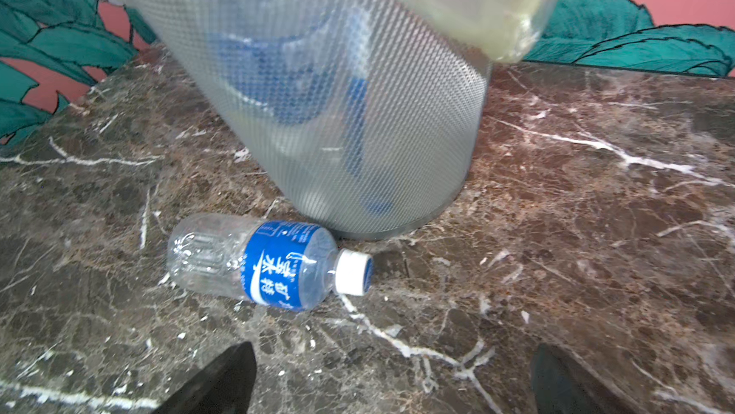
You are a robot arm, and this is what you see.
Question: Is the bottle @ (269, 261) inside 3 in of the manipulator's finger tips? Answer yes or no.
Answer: No

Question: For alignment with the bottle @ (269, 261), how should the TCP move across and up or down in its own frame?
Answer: 3.3 in to the left, 1.7 in down

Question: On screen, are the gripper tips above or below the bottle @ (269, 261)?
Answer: Below

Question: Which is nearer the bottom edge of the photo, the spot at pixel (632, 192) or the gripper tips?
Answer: The gripper tips

